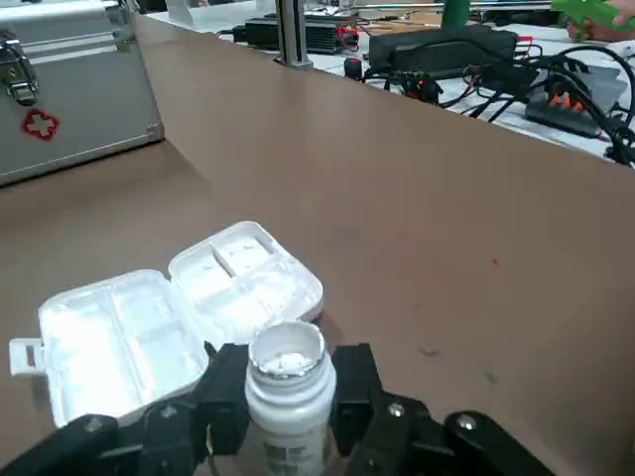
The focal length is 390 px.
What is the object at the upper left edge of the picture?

A silver metal case

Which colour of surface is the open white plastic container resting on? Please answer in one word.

Brown

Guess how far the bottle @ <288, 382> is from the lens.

108 millimetres.

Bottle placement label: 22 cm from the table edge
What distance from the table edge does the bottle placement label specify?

22 cm

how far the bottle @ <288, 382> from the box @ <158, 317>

161 millimetres.

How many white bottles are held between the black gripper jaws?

One

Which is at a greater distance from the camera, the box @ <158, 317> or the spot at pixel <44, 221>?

The spot at pixel <44, 221>.

